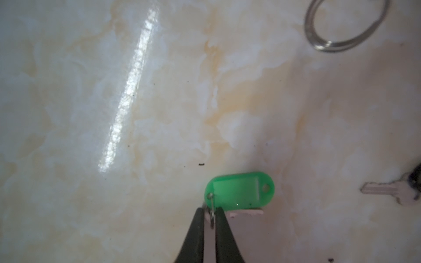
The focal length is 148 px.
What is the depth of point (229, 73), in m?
0.094
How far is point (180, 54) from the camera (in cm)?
9.0
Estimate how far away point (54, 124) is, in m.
0.088
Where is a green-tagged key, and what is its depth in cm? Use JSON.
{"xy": [238, 191], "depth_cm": 9.9}
